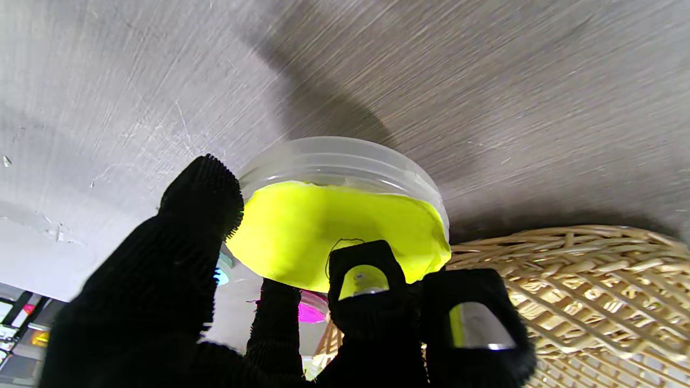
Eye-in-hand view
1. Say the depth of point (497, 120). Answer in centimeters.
12.2 cm
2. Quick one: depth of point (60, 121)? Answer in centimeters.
16.9 cm
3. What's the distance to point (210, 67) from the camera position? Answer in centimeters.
12.4 cm
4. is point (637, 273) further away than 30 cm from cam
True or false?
false
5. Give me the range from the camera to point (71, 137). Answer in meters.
0.180 m
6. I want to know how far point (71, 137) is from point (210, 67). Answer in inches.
4.9 in
